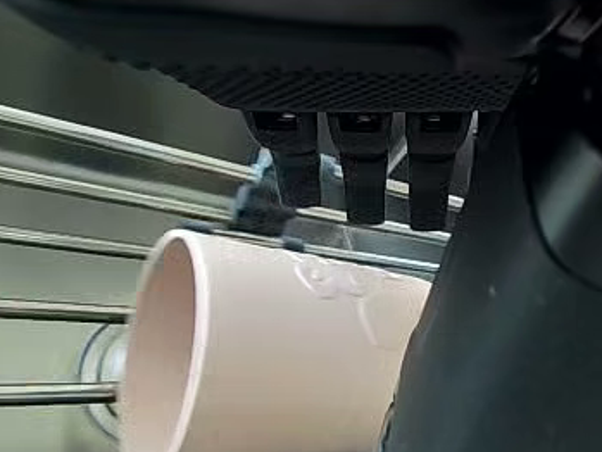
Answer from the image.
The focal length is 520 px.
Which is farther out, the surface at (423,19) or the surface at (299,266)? surface at (299,266)
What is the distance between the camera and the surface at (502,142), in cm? 6.1
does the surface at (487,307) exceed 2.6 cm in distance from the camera Yes.
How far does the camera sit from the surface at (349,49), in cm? 5.9
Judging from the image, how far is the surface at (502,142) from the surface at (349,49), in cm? 2.2
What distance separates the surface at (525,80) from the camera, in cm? 6.2
